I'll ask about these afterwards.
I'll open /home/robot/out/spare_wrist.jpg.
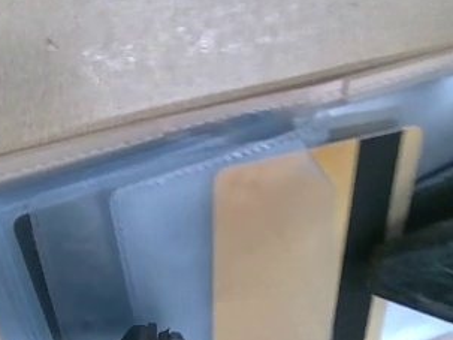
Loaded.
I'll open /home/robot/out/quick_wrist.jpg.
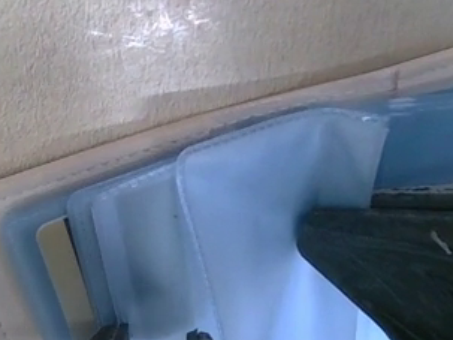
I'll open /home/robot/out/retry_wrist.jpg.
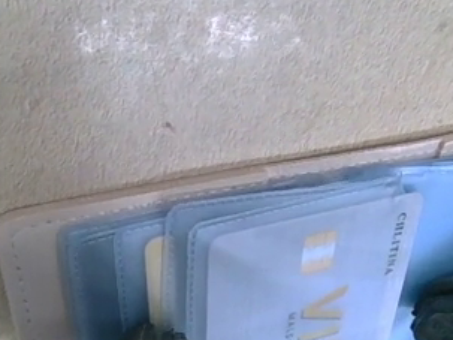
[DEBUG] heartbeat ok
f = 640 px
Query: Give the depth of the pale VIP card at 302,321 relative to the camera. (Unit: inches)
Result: I'd say 6.3 inches.
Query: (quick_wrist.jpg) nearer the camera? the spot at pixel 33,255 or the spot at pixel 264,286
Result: The spot at pixel 33,255.
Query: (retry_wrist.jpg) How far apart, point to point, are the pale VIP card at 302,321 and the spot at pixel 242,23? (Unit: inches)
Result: Roughly 3.0 inches.
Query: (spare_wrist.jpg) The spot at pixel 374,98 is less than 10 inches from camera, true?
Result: yep
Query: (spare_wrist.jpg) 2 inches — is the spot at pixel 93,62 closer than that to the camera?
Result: nope
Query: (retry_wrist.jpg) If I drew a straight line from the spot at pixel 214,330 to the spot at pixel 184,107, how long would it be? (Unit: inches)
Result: About 2.2 inches, straight-line.
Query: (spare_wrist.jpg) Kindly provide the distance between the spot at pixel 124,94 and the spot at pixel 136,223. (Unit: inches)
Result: Around 1.2 inches, point to point.
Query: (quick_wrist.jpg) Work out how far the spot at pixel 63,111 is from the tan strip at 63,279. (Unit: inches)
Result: 1.5 inches
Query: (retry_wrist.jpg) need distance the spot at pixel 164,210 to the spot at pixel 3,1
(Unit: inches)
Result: I'd say 2.1 inches.
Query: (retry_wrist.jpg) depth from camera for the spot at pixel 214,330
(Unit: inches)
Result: 5.9 inches, roughly.
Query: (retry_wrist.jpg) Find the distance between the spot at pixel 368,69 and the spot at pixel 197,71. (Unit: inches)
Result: Roughly 1.5 inches in a straight line.
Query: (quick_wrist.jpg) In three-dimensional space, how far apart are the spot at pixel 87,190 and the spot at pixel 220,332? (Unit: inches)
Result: It comes to 2.1 inches.
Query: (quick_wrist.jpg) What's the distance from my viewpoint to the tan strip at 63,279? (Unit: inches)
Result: It's roughly 5.5 inches from the lens.
